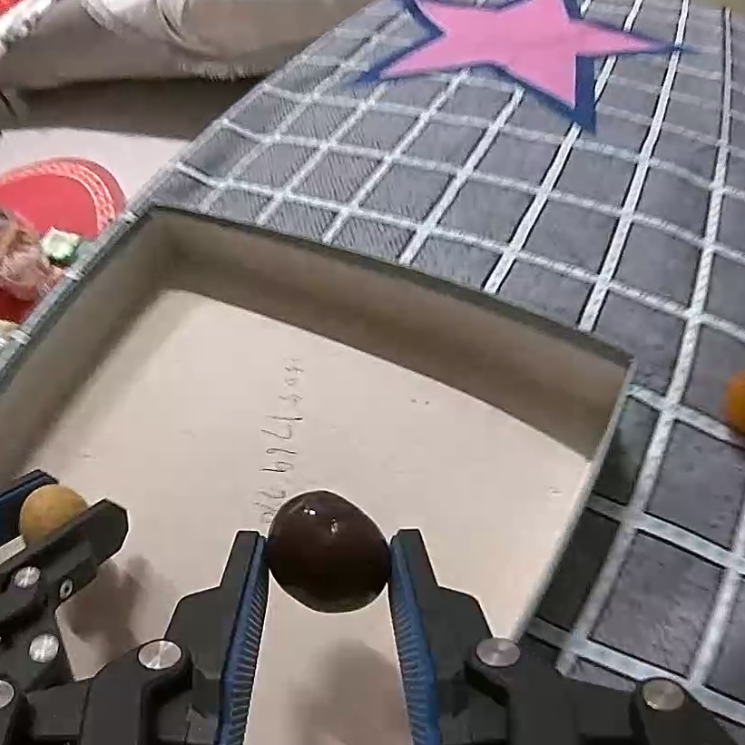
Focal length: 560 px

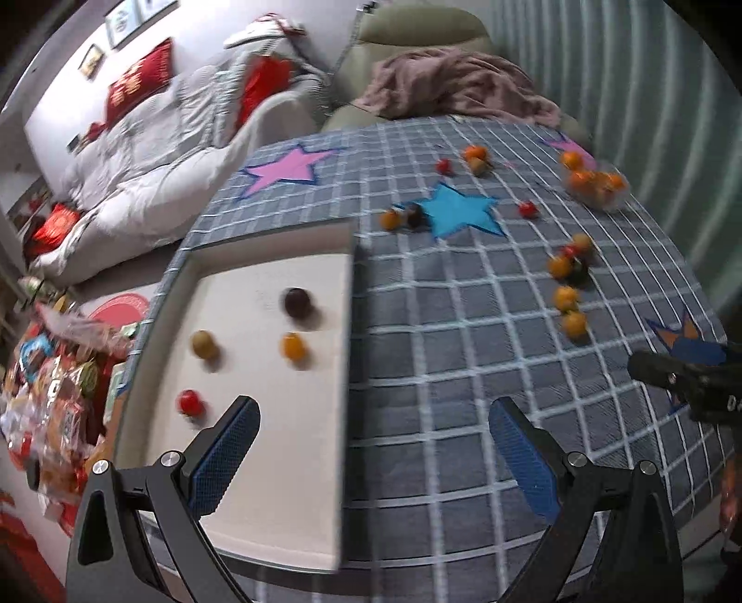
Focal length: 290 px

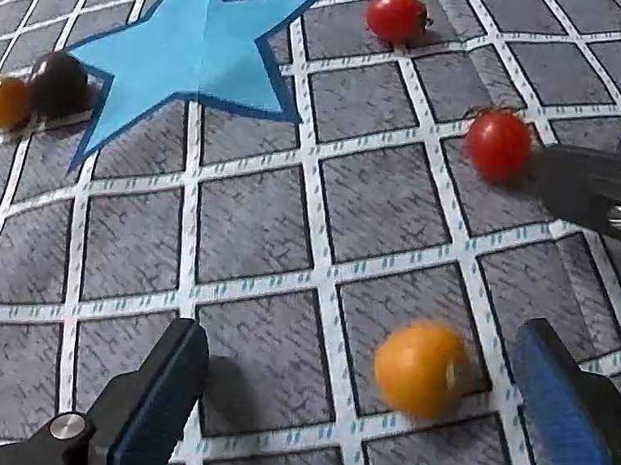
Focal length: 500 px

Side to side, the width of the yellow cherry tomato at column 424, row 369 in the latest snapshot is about 2.3 cm.
